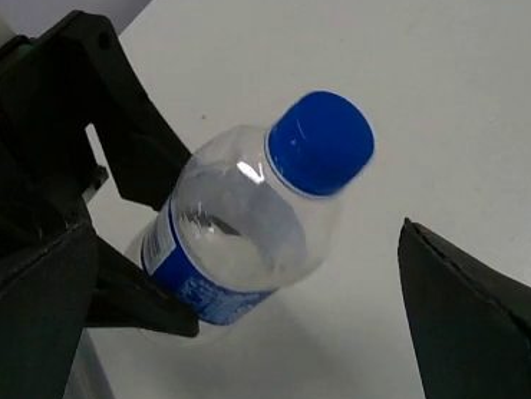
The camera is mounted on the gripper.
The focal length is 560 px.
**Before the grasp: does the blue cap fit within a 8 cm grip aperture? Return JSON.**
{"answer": true}

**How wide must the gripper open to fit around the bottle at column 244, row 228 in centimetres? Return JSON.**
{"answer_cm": 6.1}

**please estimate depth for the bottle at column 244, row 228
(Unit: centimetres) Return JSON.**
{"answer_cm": 19.7}

